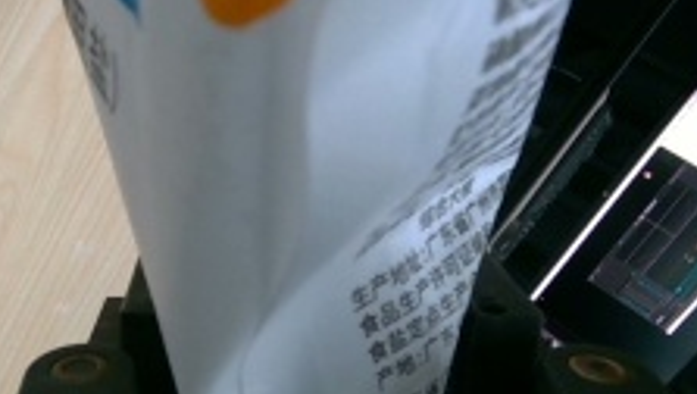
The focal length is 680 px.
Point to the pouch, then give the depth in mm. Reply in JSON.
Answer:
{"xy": [317, 76], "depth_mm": 51}

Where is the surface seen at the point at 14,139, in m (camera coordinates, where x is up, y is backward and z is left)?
(0.023, -0.245, 0.128)

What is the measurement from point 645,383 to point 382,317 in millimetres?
29

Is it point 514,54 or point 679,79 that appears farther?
point 679,79

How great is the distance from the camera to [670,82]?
1372 mm

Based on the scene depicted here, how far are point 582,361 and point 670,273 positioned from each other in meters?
1.474

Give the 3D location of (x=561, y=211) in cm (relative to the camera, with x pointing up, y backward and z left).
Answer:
(-3.0, -143.8, -41.6)

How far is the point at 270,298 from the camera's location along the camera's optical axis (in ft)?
0.205

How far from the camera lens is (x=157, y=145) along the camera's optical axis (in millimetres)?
57

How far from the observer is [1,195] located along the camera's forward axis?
0.257 m

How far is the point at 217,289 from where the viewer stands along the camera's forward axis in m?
0.063

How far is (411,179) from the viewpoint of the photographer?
0.198 ft

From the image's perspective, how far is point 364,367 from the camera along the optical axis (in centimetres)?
7.4

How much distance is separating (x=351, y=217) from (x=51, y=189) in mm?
258

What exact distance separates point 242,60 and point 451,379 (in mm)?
54

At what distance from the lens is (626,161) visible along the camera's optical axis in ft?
4.575

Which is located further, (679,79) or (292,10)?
(679,79)

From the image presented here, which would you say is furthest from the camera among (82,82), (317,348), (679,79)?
(679,79)
